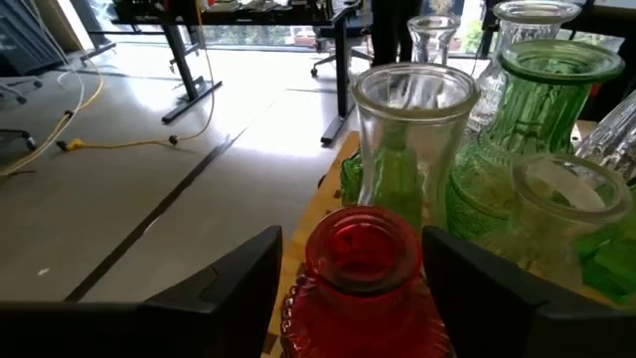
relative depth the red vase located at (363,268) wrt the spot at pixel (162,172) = -1.98 m
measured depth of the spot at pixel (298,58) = 3.34 m
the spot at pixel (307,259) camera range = 0.09 m
